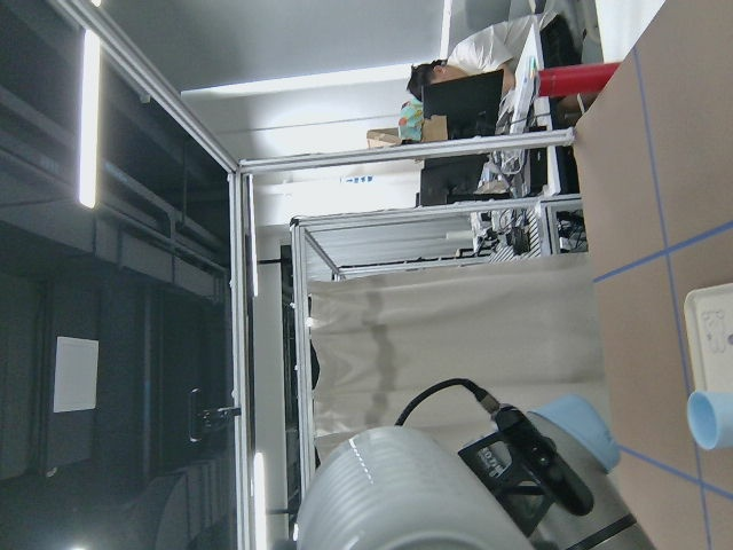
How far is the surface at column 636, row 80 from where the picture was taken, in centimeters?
101.6
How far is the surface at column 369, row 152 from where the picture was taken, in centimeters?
141.8
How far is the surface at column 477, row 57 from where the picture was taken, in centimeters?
264.2
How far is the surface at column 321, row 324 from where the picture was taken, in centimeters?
199.2
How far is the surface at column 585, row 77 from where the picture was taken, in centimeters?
124.4
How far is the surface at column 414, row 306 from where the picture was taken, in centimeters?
197.0
